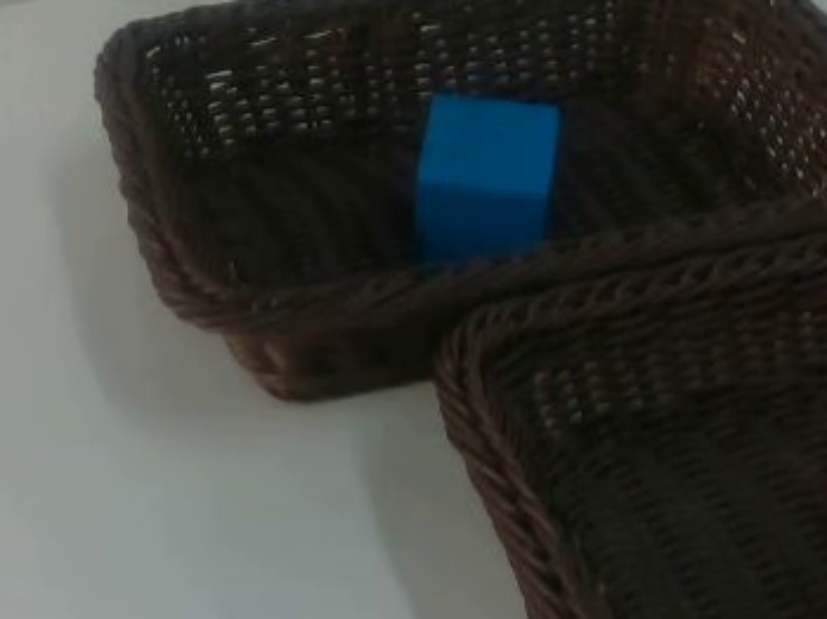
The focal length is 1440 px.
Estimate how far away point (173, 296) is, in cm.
48.9
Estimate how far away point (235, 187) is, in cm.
61.0
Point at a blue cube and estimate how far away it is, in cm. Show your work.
Location: (492, 150)
Endpoints: (420, 175), (549, 189)
Apparent size = sqrt((549 - 420)**2 + (189 - 175)**2) = 130 px
True size ~ 4.8 cm
Distance from the camera = focal length * true size / apparent size = 1440 * 4.8 / 130 = 53.2 cm
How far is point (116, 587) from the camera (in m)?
0.494
